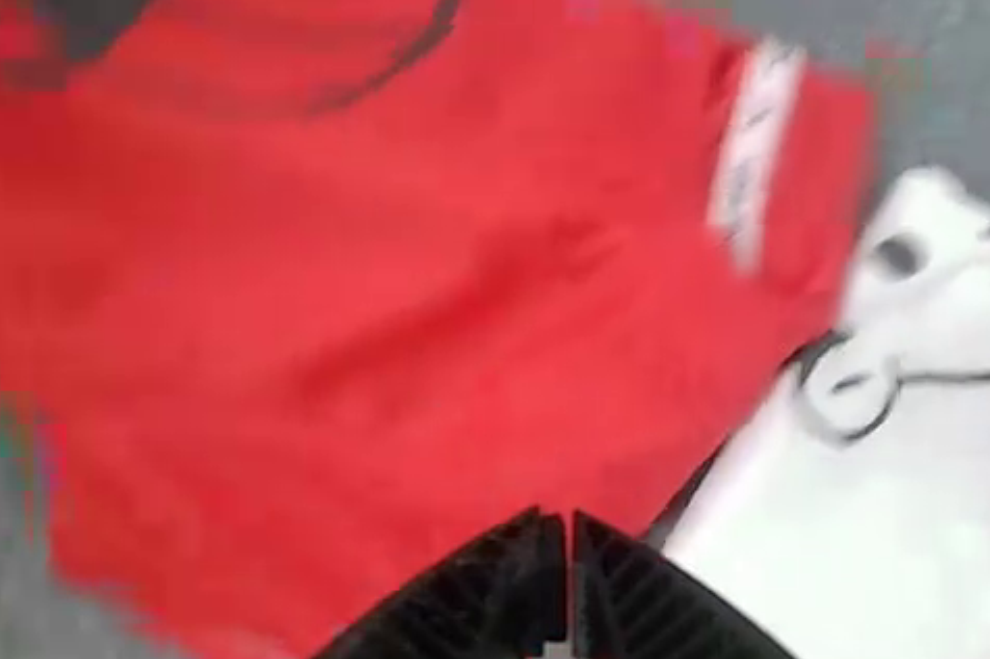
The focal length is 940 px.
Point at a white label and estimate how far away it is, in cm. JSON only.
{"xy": [756, 156], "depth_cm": 22.3}
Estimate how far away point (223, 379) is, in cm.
22.6
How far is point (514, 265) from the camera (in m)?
0.224
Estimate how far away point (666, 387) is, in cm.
22.9
